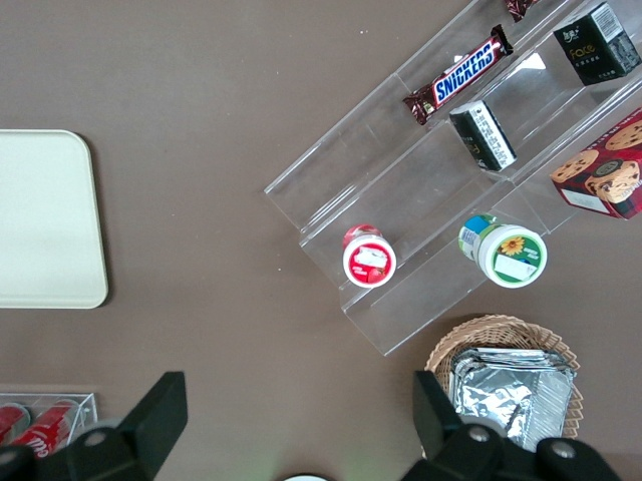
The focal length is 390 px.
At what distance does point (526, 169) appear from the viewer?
0.402 meters

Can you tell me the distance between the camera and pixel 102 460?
87 mm

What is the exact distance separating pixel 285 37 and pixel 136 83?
21.2 centimetres

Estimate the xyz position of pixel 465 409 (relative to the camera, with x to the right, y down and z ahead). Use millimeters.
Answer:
(199, 239, 545)

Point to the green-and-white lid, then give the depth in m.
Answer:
(512, 256), 0.336 m

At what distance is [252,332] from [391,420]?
0.276 meters

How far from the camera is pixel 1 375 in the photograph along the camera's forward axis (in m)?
0.626

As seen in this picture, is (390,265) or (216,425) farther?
(216,425)

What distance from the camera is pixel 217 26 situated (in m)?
0.506

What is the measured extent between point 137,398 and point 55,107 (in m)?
0.463

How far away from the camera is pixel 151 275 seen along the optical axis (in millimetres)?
586

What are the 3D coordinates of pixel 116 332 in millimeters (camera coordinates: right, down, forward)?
(-331, 145, 608)

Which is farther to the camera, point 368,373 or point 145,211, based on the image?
point 368,373

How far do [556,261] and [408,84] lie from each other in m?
0.340

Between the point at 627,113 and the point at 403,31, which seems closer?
the point at 627,113

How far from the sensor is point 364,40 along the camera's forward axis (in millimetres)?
508

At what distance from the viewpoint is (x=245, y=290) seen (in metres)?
0.590

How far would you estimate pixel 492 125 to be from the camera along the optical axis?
39.8 cm
